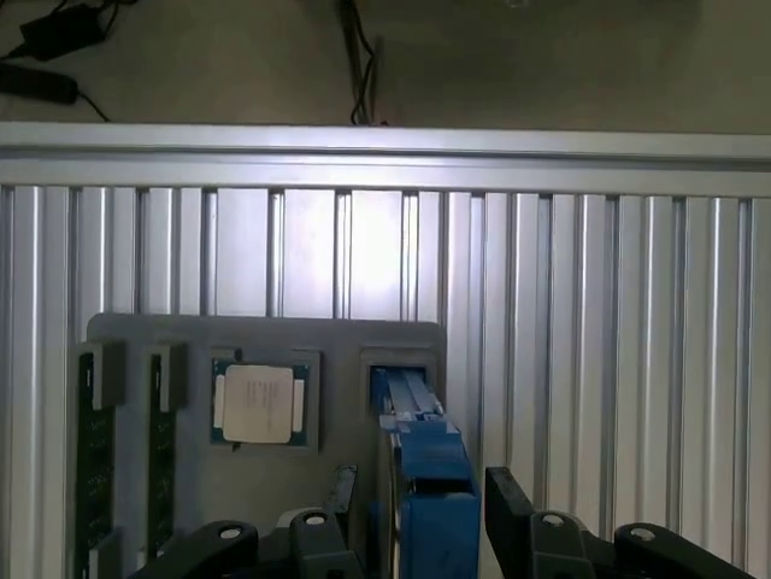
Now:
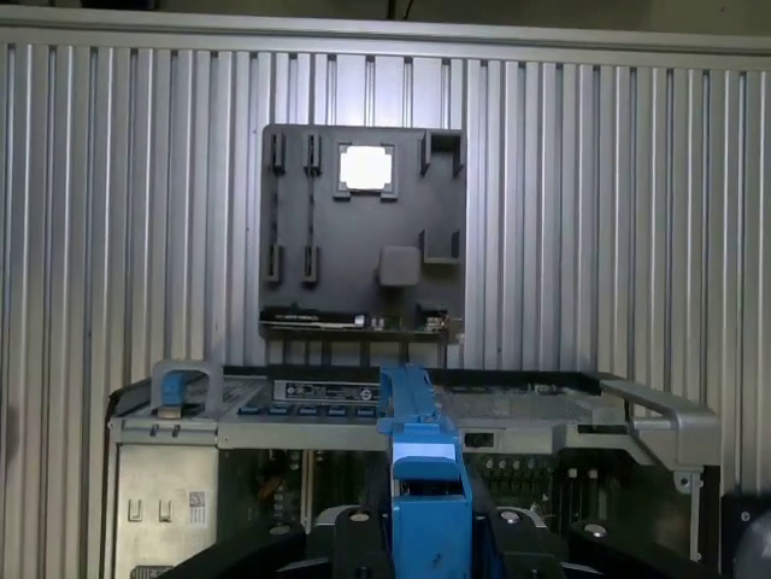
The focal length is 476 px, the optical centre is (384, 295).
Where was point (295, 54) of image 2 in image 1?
[147, 189]
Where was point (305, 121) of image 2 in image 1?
[165, 305]
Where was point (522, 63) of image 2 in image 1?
[545, 193]
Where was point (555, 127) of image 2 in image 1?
[604, 306]
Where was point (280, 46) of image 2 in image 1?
[120, 175]
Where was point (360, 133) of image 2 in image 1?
[258, 330]
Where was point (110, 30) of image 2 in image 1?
out of view
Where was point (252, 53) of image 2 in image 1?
[74, 189]
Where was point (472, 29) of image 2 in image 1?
[457, 136]
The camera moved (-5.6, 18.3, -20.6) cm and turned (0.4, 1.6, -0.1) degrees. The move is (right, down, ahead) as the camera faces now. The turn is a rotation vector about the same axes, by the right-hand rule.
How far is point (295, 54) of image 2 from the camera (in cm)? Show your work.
Match in image 1: (147, 189)
Lens distortion: small
Without the rotation = (147, 189) rotated by (-0.4, -1.6, 0.1) degrees = (131, 191)
Shift in x = 131 − 295 = -164 px
Pixels from centre = 131 − 384 = -253 px
Depth = (focal length × move right − pixels from centre × move ahead) ÷ shift = (476 × (-5.6) − (-253) × (-20.6)) ÷ (-164) = (-2665.6 − 5211.8) ÷ (-164) = -7877.4 ÷ (-164) = 48.0 cm
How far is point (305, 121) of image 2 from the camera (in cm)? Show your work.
Match in image 1: (165, 305)
Lens distortion: small
Without the rotation = (165, 305) rotated by (-0.4, -1.6, 0.1) degrees = (149, 308)
Shift in y = 308 − 121 = 187 px
Pixels from centre = 308 − 295 = 13 px
Depth = (focal length × move down − pixels from centre × move ahead) ÷ shift = (476 × 18.3 − 13 × (-20.6)) ÷ 187 = (8710.8 − (-267.8)) ÷ 187 = 8978.6 ÷ 187 = 48.0 cm
